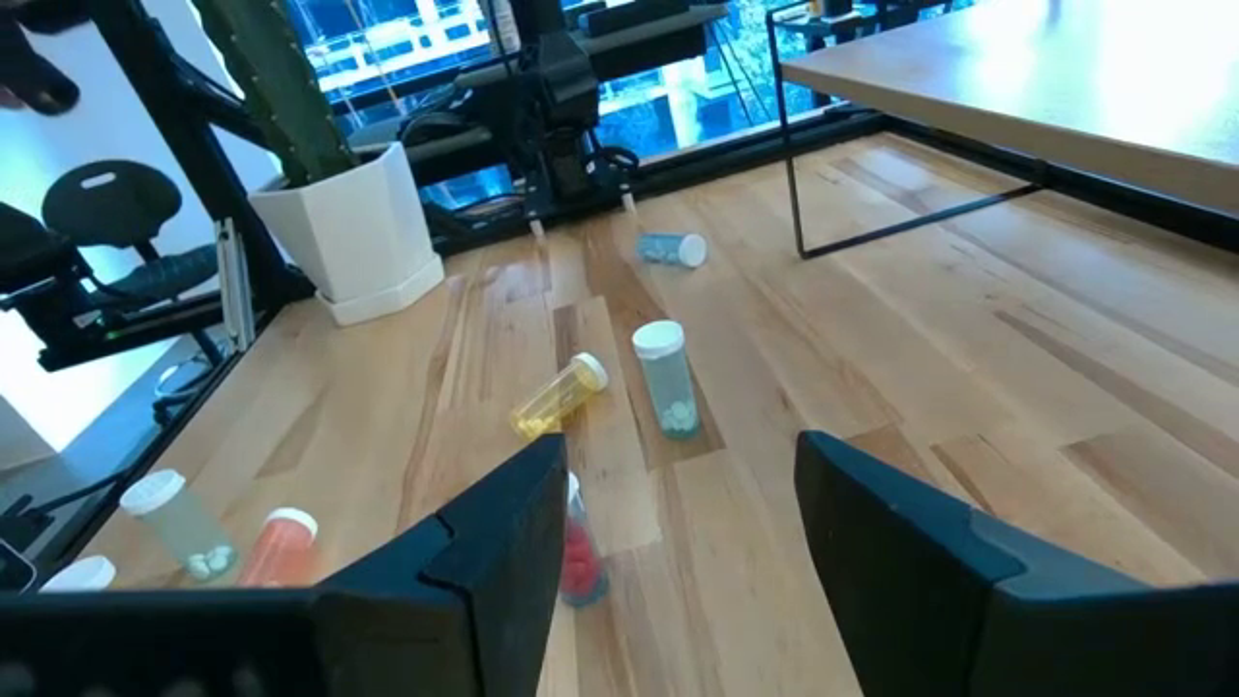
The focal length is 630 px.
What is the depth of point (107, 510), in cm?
42.2
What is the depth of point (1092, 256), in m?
0.39
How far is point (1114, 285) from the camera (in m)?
0.36
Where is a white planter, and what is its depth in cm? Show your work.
Pixel: (345, 223)
Opposite edges: (328, 181), (374, 317)
Span in the image = √((374 - 328)² + (317 - 181)²) = 144 px
True span ≈ 13.1 cm
Distance = focal length × true span / span in the image = 630 × 13.1 / 144 = 57.3 cm
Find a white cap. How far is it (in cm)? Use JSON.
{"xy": [161, 484], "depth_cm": 31.9}
